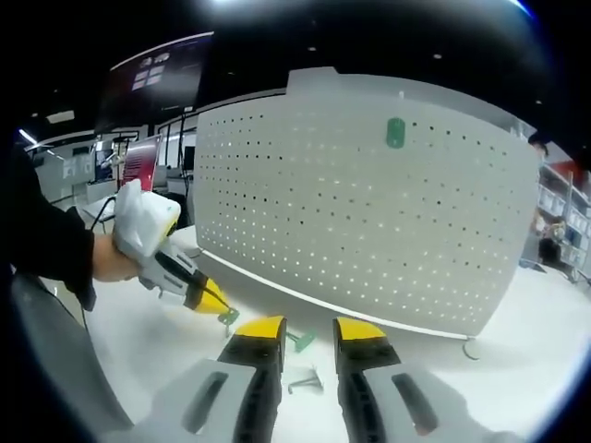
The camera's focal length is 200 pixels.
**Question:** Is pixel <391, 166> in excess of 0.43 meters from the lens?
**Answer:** no

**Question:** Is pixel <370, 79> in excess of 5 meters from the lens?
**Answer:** no

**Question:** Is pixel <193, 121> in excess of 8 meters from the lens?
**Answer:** no

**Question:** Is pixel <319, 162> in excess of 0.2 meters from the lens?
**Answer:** yes

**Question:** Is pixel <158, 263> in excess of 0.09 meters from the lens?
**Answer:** yes

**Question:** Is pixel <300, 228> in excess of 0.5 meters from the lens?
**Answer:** no

